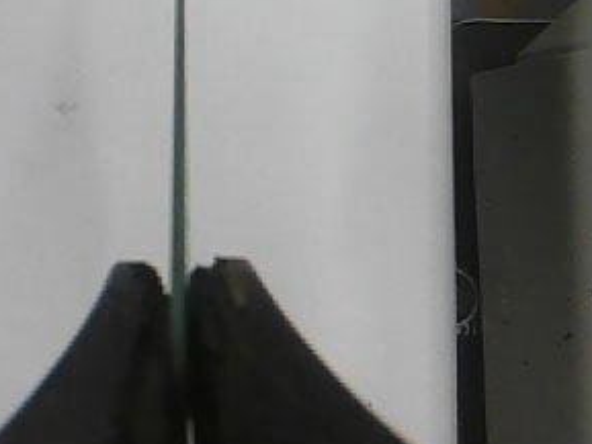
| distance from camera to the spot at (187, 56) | 0.286 m |
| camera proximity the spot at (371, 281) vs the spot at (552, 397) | the spot at (371, 281) |
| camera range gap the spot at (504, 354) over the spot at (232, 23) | 0.538 m |
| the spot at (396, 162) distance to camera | 0.290 m |
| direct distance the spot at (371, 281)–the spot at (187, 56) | 0.082 m |
